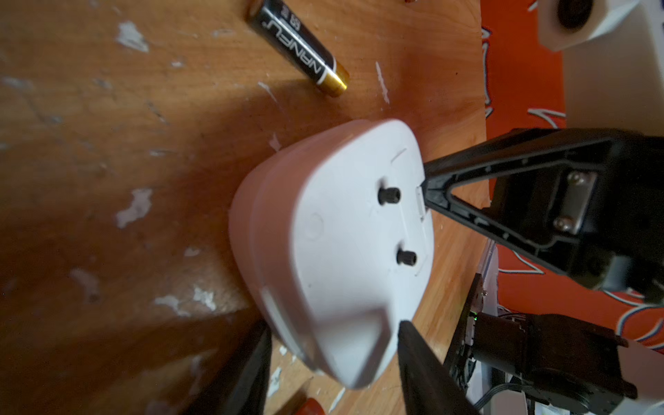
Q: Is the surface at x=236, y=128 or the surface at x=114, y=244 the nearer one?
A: The surface at x=114, y=244.
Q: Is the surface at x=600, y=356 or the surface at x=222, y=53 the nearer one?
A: The surface at x=222, y=53.
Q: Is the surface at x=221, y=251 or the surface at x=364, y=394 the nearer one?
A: The surface at x=221, y=251.
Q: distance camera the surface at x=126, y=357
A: About 6.5 cm.
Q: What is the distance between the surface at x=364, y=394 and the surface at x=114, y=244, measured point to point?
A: About 16.4 cm.
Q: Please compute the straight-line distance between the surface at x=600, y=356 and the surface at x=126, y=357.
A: About 42.2 cm.
